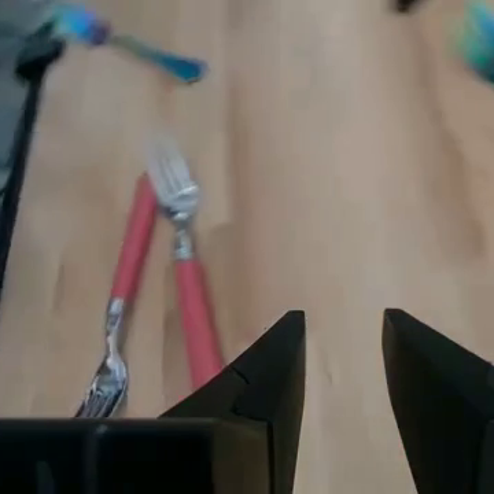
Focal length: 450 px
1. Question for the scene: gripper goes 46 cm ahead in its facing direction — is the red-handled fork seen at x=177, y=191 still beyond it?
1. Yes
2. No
2
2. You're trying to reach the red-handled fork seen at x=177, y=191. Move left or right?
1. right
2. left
2
